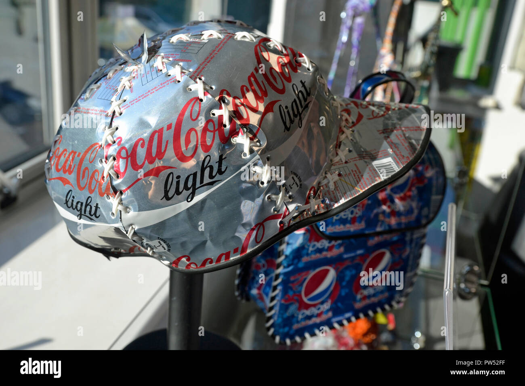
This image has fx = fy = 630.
Question: The pepsi can bag at pixel [346, 258] nearer to the lens than the spot at pixel [236, 178]?
Answer: No.

Question: What's the 3D distance the pepsi can bag at pixel [346, 258] to the coca-cola light can hat at pixel [218, 149]? A rough figure will do.
Answer: It's about 22 centimeters.

Question: How far back from the lens is the spot at pixel [166, 105]? A rough figure will do.
Answer: 38 centimeters.

Question: Give me the depth of the coca-cola light can hat at pixel [218, 149]. A rough figure will do.
Answer: 39 centimeters.

Question: Looking at this photo, what's the depth of the spot at pixel [370, 252]? A rough figure will do.
Answer: 58 centimeters.

Question: How much is the distance from the spot at pixel [370, 252] to the spot at pixel [214, 172]? A rough figure will do.
Answer: 24 centimeters

Question: The spot at pixel [214, 172] — depth? A rough figure will do.
Answer: Depth: 39 centimeters.

